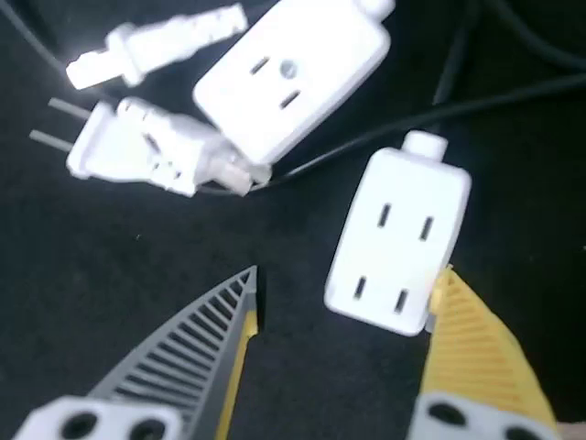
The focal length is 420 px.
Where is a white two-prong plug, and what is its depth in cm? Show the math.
Location: (141, 142)
Opposite edges: (146, 181), (158, 107)
Size in the image = sqrt((158 - 146)^2 + (181 - 107)^2) = 75 px
Physical size ≈ 2.5 cm
Depth = focal length * physical size / size in the image = 420 * 2.5 / 75 = 14.0 cm
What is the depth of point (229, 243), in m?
0.15
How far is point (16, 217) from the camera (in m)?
0.17
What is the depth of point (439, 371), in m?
0.08
